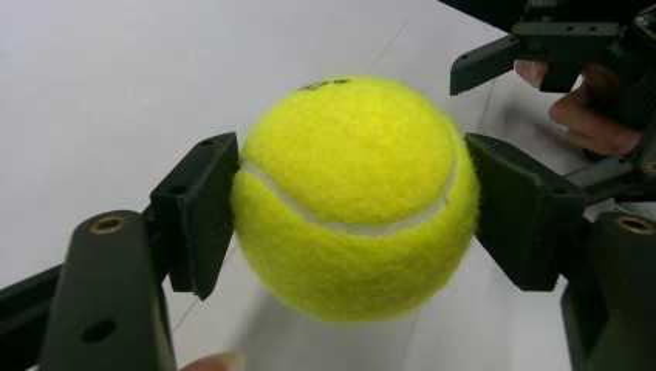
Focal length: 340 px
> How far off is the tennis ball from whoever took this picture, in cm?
~6.2 centimetres
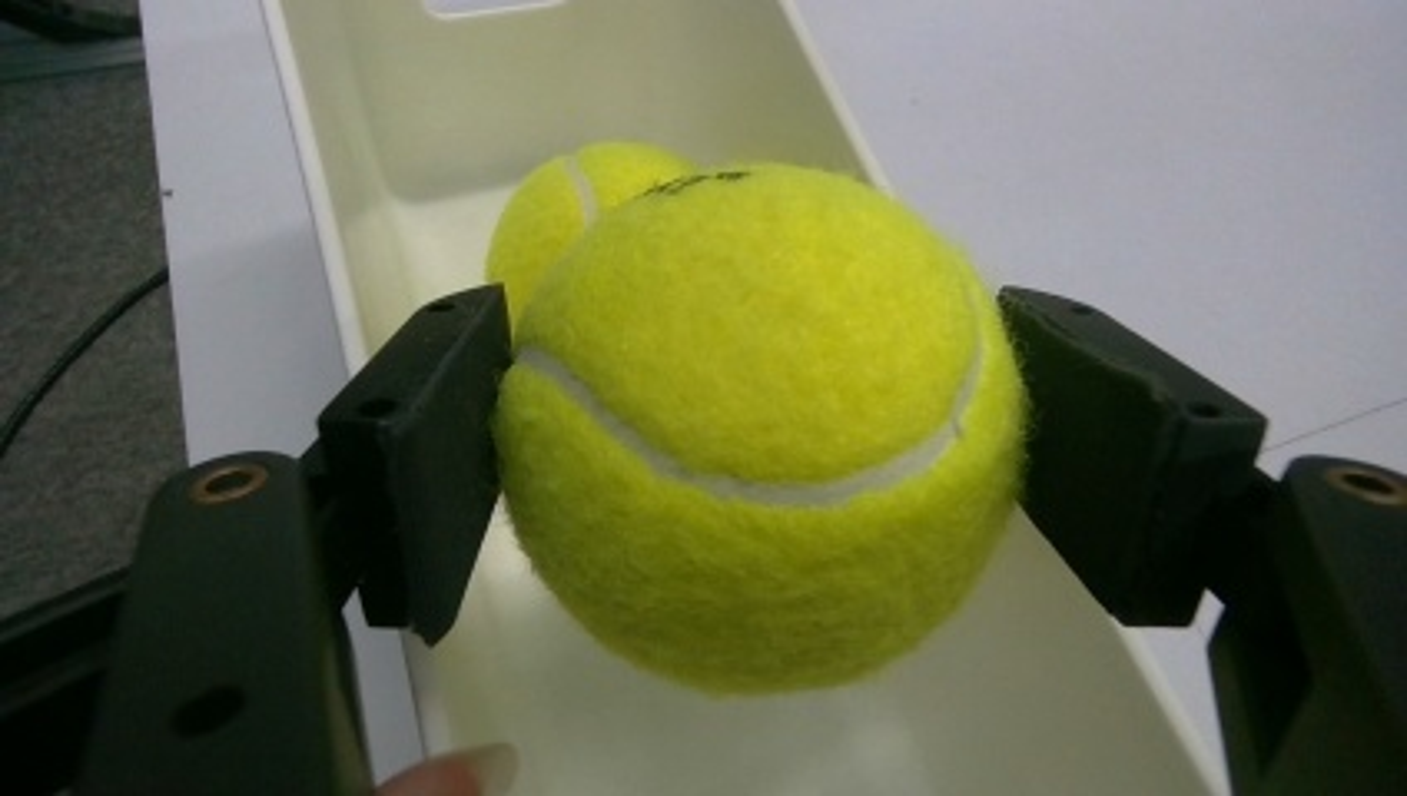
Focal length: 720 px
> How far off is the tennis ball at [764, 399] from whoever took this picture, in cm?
~6.2 centimetres
